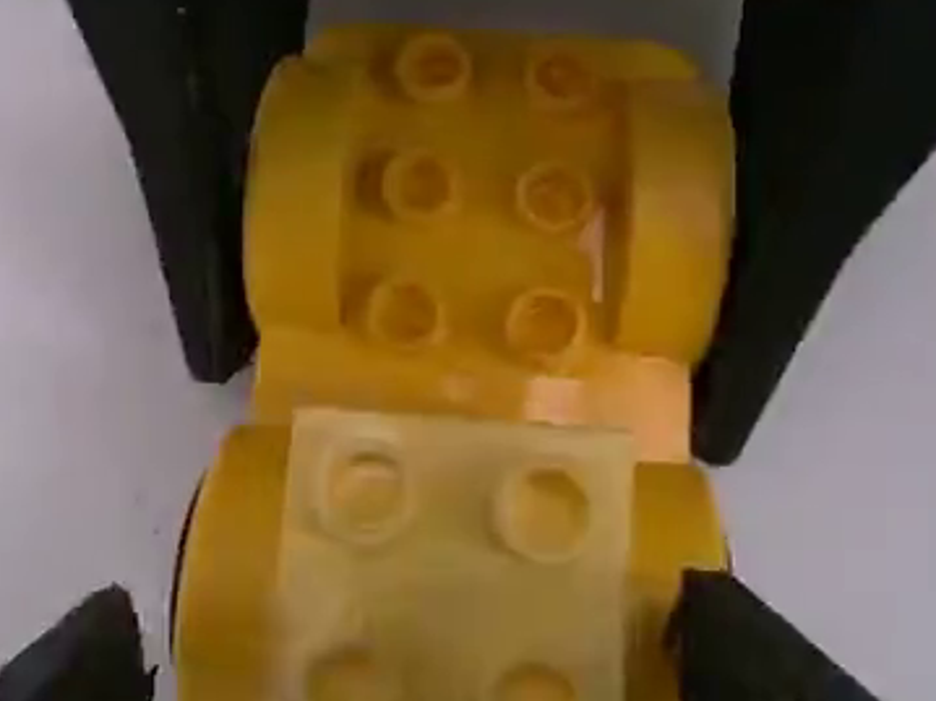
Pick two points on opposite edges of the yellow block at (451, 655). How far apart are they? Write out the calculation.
Physical size ≈ 3.2 cm
Edges: (272, 644), (621, 666)
Size in the image = √((621 - 272)² + (666 - 644)²) = 350 px
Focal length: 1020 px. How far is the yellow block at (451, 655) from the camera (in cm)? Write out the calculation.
Depth = focal length × physical size / size in the image = 1020 × 3.2 / 350 = 9.3 cm
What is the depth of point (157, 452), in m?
0.139
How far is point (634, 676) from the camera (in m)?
0.099
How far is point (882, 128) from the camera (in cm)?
9.6
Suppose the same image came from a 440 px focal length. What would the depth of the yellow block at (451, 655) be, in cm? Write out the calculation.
Depth = focal length × physical size / size in the image = 440 × 3.2 / 350 = 4.0 cm
